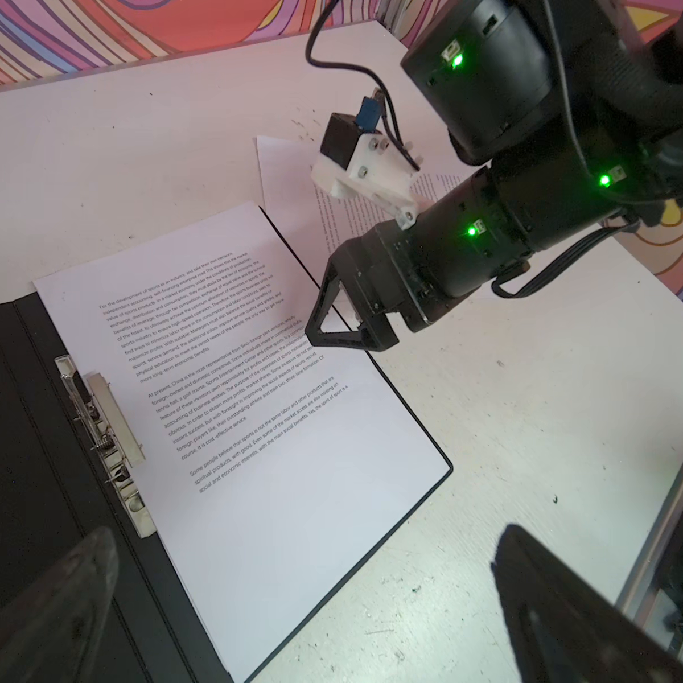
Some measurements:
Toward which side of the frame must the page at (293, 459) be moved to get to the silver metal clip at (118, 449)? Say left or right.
left
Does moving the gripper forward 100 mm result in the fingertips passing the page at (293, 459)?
No.
